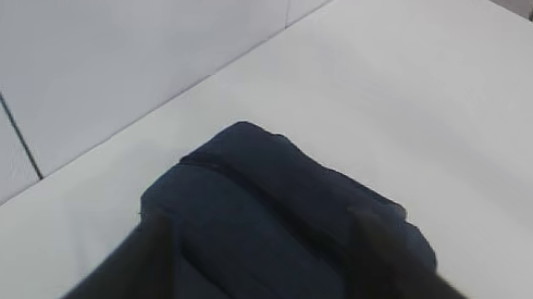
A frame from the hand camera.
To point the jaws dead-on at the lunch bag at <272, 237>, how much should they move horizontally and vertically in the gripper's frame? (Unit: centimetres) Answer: 1.1 cm to the right; 13.8 cm down
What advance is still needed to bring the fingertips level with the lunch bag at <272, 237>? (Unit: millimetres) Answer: about 211 mm
